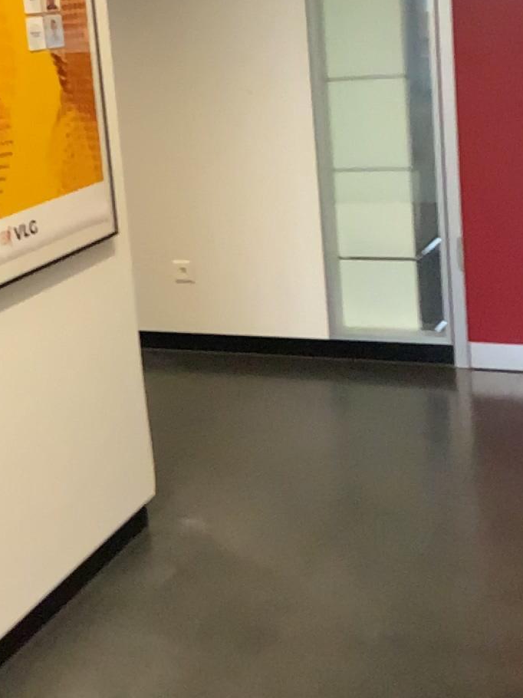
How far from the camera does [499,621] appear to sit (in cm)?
286

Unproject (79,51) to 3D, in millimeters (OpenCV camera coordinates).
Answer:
(-446, -729, 2919)

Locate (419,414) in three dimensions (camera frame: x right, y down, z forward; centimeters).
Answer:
(52, 21, 416)

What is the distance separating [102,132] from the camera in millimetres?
3060

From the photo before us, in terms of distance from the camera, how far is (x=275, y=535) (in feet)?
11.0

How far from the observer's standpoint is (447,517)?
338cm

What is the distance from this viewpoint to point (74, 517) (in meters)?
3.05

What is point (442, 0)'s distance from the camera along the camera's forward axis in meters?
4.20

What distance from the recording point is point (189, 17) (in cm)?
458

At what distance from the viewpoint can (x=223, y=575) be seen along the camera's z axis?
315 centimetres

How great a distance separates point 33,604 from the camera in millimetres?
2919

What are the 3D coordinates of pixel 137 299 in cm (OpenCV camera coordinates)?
(-50, -20, 493)
